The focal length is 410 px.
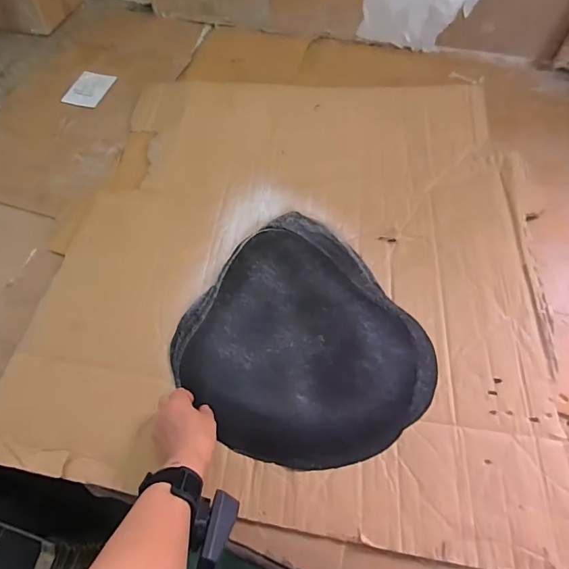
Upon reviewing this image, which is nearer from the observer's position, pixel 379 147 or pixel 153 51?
pixel 379 147

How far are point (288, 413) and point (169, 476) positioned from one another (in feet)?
0.676

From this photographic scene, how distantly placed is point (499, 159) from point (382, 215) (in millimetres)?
263

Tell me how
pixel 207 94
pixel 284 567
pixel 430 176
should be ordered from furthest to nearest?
pixel 207 94
pixel 430 176
pixel 284 567

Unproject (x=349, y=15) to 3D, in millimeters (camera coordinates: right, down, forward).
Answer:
(170, -724, 1050)

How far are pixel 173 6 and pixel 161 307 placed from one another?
100.7 cm

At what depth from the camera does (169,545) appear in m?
0.359

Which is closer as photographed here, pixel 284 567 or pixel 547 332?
pixel 284 567

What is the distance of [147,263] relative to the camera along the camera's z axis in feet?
2.339

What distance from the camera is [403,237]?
754 mm

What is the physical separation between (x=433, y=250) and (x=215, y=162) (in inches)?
17.91

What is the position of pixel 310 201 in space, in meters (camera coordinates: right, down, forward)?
(0.046, -0.167, 0.799)

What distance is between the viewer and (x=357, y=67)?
1048 mm

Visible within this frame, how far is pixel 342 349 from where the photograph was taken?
0.636 m

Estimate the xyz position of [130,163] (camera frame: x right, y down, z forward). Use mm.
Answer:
(-338, -267, 827)

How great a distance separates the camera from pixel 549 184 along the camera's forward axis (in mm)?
812

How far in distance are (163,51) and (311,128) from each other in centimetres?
54.0

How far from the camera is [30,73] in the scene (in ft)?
3.255

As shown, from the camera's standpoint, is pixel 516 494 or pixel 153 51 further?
pixel 153 51

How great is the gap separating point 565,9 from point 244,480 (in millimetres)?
1180

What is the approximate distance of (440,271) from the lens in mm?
718

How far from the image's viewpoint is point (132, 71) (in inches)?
39.25

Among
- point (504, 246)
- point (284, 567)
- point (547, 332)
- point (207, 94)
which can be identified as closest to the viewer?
point (284, 567)
